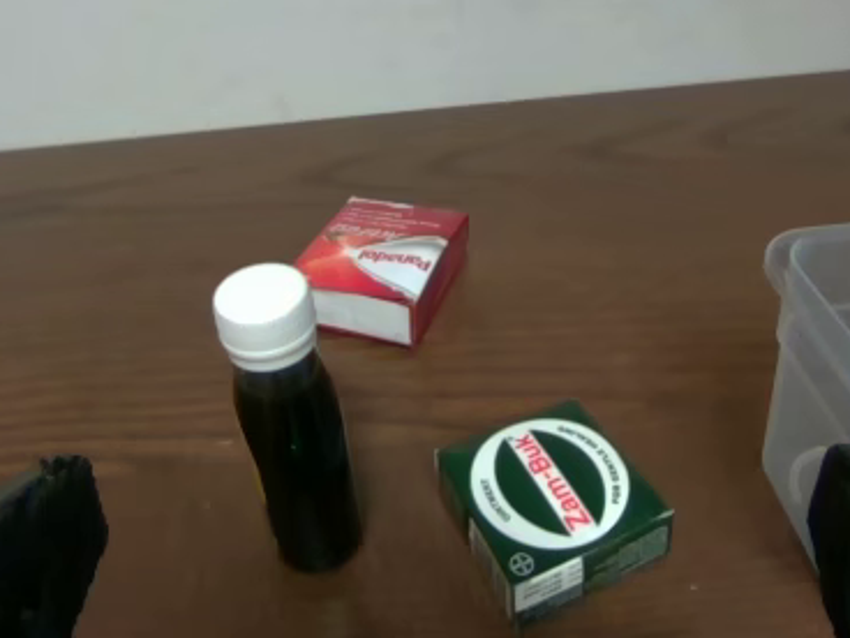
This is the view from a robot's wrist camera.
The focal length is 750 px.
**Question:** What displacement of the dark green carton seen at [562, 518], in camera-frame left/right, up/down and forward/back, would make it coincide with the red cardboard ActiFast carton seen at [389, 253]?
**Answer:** Left by 6.6 cm, up by 8.4 cm and forward by 12.8 cm

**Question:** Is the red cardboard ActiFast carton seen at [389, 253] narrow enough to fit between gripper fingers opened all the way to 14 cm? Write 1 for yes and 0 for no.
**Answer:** 1

